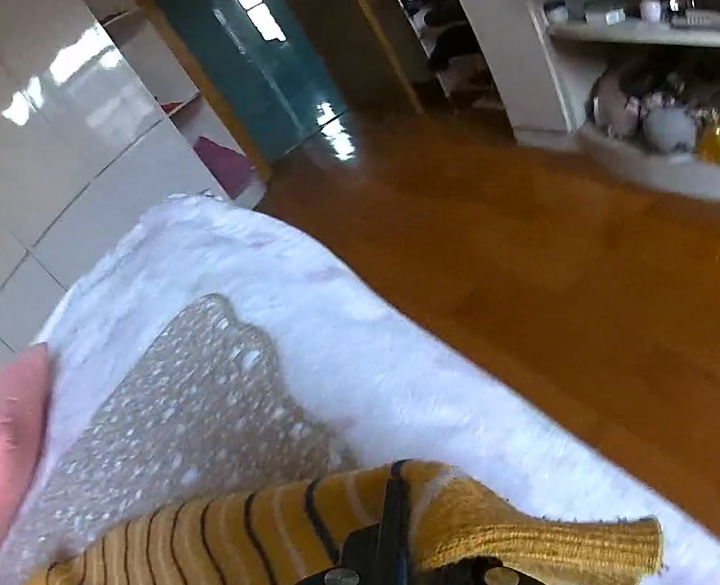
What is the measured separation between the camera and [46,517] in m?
0.378

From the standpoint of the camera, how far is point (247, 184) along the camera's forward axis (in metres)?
2.622

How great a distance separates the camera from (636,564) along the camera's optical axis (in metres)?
0.077

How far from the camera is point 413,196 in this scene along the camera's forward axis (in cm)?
164.9

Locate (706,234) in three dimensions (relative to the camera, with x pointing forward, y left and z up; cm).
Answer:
(85.7, -85.8, 19.6)

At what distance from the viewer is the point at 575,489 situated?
0.186 m

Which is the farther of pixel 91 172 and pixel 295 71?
pixel 295 71

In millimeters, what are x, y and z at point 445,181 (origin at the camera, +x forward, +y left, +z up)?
(1612, -312, 429)

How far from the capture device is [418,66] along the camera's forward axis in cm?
203.6

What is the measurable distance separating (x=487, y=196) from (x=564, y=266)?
465mm

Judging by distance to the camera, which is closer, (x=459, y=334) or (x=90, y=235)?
(x=459, y=334)

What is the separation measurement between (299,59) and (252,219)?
2633mm

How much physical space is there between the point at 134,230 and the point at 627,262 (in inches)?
49.99

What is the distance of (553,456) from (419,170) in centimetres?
169.3

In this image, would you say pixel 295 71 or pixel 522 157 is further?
pixel 295 71

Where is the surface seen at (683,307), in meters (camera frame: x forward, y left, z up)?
(0.767, -0.694, -0.002)

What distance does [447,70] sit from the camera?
6.083 feet

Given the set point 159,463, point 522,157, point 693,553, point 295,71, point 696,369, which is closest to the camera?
point 693,553

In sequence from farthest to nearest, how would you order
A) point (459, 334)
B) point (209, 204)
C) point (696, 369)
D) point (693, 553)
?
point (459, 334), point (209, 204), point (696, 369), point (693, 553)

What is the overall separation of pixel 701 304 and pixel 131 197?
84.21 inches

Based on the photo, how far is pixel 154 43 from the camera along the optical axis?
206.3cm

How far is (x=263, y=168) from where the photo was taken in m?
2.815

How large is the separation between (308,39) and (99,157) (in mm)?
1733
